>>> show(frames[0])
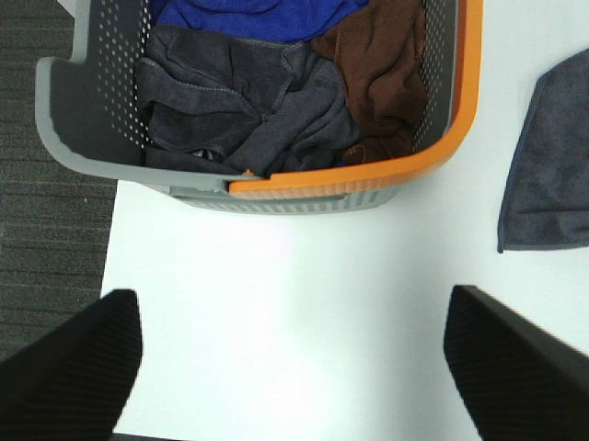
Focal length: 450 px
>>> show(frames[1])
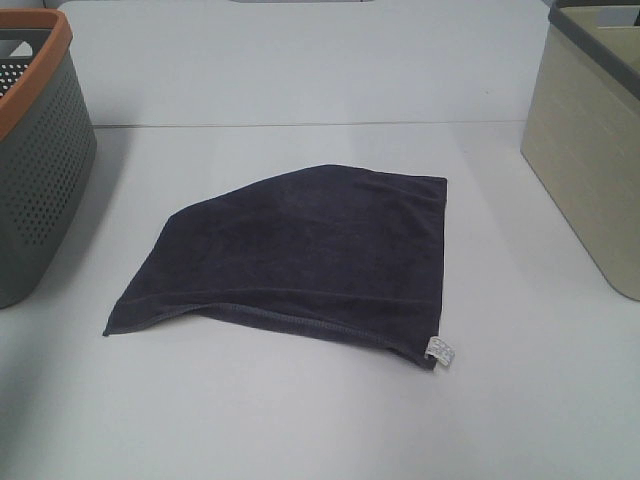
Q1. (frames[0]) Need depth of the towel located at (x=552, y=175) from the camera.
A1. 432mm

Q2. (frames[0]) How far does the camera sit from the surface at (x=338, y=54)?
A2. 419mm

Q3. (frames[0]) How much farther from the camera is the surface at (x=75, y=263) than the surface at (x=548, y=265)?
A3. 839mm

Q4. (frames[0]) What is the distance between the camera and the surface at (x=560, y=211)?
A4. 417mm

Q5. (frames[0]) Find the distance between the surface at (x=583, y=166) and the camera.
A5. 431mm

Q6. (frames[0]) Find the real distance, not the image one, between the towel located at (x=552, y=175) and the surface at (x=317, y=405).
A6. 306mm

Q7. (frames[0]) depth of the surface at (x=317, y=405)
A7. 415mm

